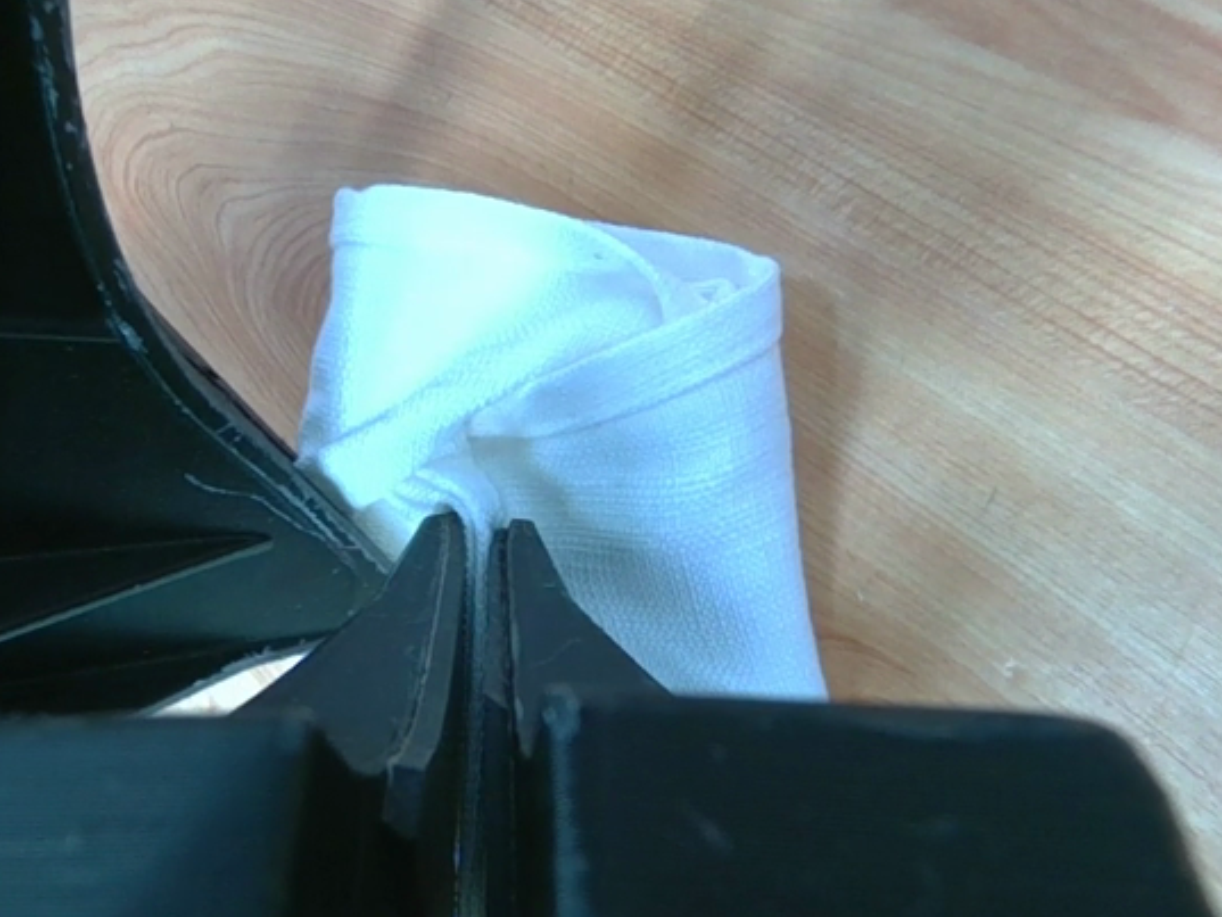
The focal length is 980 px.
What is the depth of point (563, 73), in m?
0.170
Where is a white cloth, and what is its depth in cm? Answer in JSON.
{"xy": [549, 390], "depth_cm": 13.9}
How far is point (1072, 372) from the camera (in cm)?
13.5
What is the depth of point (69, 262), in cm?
10.1
